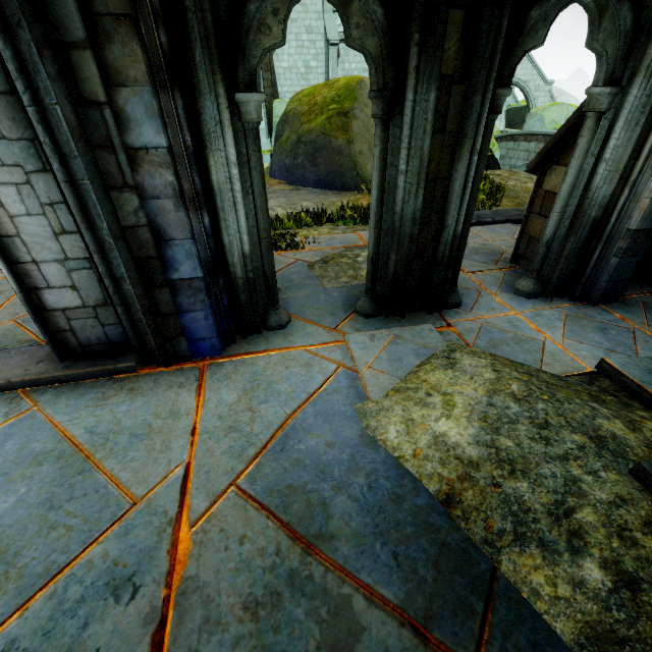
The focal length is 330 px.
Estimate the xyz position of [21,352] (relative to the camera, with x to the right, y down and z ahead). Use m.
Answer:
(-3.01, 0.27, 3.22)

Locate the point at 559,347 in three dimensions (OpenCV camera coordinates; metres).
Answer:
(2.45, 0.23, 3.41)

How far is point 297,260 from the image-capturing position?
534cm

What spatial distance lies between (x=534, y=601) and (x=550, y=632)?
0.39 feet

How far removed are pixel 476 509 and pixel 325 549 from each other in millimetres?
954

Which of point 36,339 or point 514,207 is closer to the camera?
point 36,339

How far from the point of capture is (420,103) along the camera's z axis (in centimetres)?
271

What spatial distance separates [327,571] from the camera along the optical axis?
1815 mm

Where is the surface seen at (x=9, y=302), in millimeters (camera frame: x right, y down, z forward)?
(-4241, -321, 4371)

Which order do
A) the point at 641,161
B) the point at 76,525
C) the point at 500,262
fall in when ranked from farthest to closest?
the point at 500,262 > the point at 641,161 > the point at 76,525

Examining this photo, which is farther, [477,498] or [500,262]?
[500,262]

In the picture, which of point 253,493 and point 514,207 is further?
point 514,207

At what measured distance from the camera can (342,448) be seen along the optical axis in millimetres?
2447

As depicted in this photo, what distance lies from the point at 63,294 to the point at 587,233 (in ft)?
17.8

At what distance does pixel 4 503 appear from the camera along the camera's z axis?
215 cm

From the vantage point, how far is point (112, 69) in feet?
6.64

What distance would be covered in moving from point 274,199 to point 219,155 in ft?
27.4

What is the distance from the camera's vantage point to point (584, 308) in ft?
13.3

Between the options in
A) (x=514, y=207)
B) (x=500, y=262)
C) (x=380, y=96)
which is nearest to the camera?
(x=380, y=96)

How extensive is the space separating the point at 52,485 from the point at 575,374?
438 centimetres

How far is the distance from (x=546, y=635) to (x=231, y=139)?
11.9ft

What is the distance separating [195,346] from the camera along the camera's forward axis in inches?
129

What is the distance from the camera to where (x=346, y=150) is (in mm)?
11164
